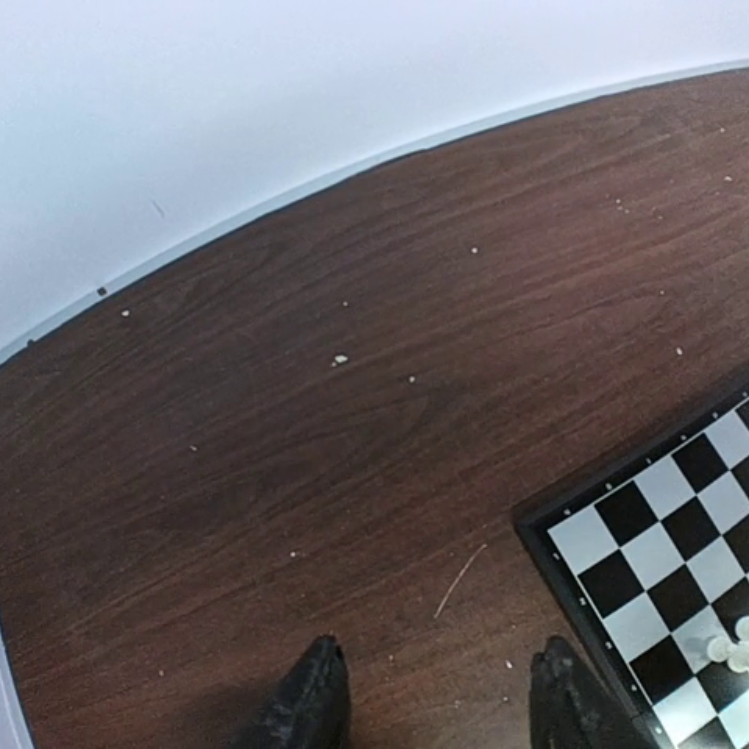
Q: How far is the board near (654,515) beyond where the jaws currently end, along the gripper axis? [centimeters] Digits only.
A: 18.1
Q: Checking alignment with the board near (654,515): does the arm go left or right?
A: right
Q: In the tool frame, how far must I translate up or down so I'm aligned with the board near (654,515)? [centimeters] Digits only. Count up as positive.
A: -10.9
